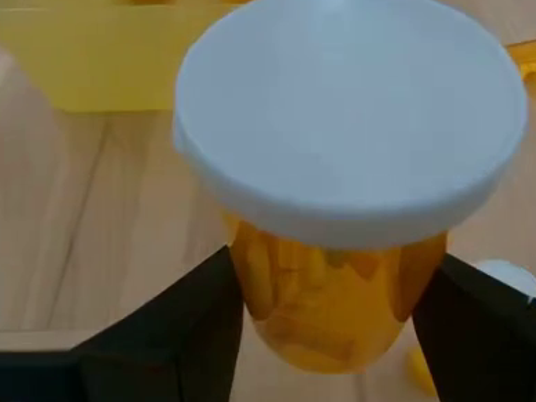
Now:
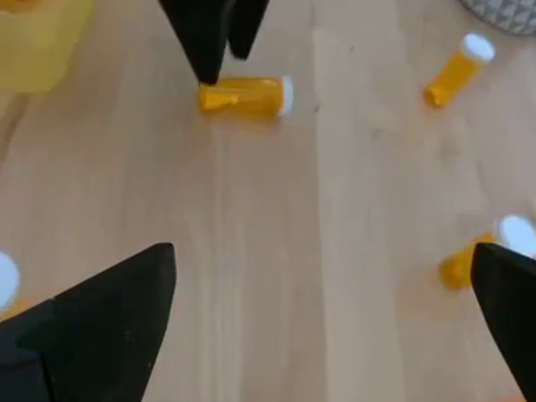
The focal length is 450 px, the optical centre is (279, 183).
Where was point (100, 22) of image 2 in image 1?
hidden
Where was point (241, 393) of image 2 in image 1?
out of view
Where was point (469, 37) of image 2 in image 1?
out of view
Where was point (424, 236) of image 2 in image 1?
out of view
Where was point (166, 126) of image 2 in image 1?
hidden
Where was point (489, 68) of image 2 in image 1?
out of view
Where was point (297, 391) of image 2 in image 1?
out of view
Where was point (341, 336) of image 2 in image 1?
out of view
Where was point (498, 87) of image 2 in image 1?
out of view
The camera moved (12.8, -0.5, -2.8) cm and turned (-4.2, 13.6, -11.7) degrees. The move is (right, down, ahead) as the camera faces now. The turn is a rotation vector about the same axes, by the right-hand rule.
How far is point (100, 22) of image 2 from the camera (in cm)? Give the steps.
In image 1: hidden, so can't triangulate
Estimated depth ~ 31.5 cm
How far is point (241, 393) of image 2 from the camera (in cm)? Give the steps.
In image 1: out of view, so can't triangulate
Estimated depth ~ 22.0 cm
